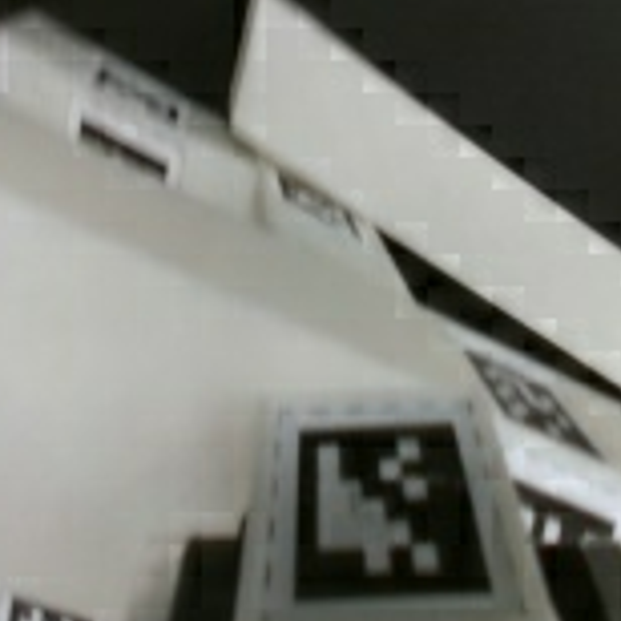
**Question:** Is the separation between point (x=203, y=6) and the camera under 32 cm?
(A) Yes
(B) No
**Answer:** (A) Yes

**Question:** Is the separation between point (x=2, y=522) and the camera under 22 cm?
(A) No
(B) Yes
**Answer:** (B) Yes

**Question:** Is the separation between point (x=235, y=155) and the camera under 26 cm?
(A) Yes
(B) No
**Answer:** (A) Yes

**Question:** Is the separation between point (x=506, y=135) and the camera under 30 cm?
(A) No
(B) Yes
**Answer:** (B) Yes

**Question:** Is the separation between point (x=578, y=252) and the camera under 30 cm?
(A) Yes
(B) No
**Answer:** (A) Yes

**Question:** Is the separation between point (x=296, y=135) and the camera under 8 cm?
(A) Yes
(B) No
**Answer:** (B) No

